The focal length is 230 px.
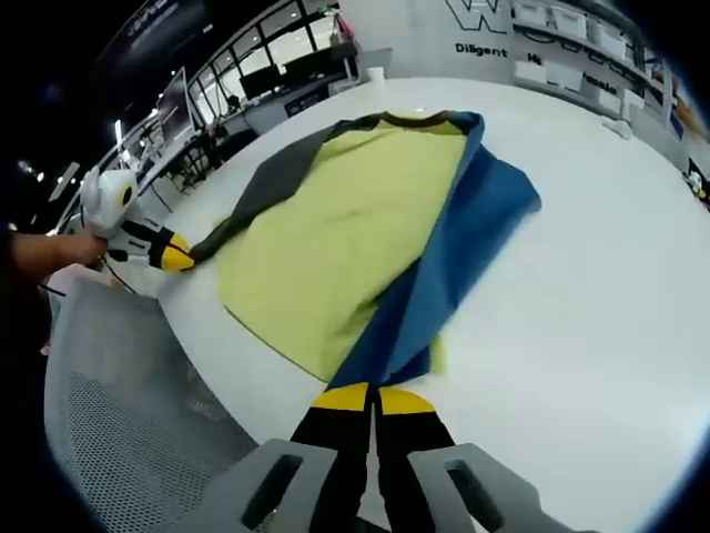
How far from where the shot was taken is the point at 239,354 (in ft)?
0.55

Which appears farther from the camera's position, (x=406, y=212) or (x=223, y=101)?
(x=223, y=101)

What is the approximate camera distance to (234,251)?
0.24 m

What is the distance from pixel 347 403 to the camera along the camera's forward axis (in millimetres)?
85

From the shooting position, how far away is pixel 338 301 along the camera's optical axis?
17.3 cm

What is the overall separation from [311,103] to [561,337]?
2.53 metres

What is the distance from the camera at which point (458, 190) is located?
200mm

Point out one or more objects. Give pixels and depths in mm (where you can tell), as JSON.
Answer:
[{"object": "grey sleeve", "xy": [266, 189], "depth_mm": 280}, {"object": "grey mesh chair", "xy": [122, 400]}]

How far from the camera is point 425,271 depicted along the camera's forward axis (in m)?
0.15

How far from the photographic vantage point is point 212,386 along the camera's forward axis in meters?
0.15

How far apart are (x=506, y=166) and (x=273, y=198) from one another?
0.28 meters

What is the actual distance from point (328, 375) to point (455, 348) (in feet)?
0.27

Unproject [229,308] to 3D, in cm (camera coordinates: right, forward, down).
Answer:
(-13.3, 19.5, 2.9)

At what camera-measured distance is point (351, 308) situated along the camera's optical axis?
0.17 meters

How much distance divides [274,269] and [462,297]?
0.16 metres

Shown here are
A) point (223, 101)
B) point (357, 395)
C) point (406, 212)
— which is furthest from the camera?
point (223, 101)

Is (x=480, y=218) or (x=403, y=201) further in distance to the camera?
(x=403, y=201)

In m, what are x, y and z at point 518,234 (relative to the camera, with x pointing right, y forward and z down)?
(0.132, 0.175, -0.038)
